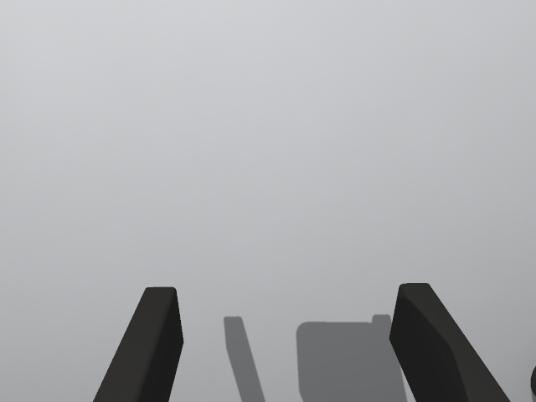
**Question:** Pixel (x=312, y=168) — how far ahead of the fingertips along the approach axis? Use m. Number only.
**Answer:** 0.065

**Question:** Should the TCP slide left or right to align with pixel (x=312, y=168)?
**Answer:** right

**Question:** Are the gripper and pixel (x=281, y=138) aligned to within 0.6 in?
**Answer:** No.

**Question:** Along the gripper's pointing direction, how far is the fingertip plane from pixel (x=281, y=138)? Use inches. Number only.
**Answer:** 2.5

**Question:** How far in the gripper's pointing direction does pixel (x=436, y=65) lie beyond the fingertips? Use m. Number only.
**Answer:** 0.064

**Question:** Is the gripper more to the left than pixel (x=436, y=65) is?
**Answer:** Yes.

